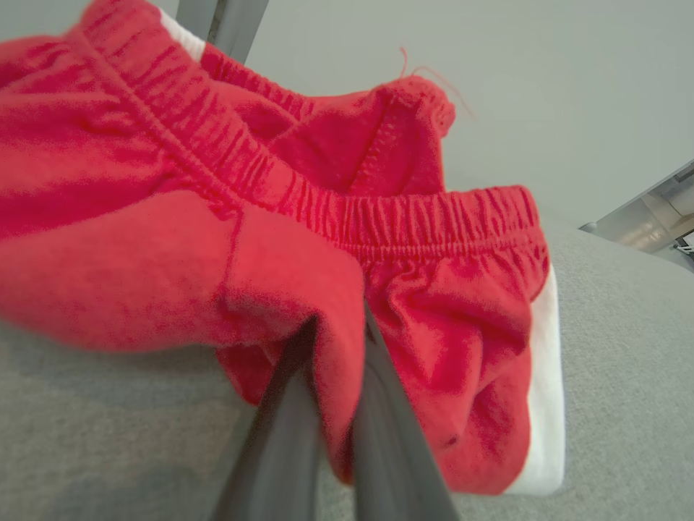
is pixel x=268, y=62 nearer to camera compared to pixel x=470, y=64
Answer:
yes
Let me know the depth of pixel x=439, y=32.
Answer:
It's 449 mm away.
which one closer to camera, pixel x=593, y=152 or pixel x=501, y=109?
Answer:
Pixel x=501, y=109 sits closer.
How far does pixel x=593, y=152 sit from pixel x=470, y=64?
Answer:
That's roughly 354 mm.
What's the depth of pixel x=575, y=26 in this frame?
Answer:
486 mm from the camera.
